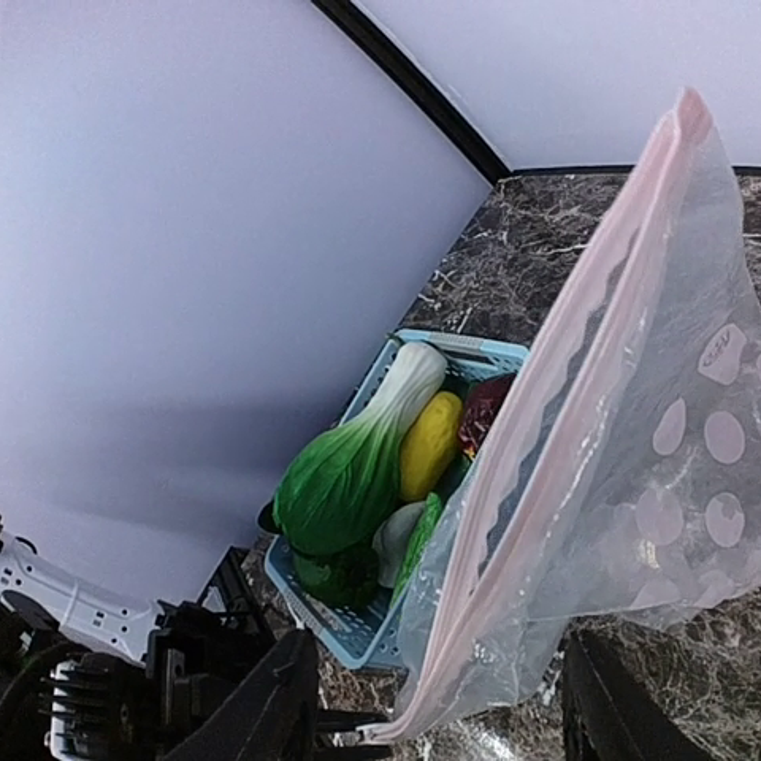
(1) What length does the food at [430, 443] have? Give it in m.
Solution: 0.106 m
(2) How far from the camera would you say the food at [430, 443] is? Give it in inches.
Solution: 20.0 in
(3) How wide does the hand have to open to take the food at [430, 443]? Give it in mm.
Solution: 49 mm
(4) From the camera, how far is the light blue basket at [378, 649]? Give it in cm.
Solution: 38.4 cm
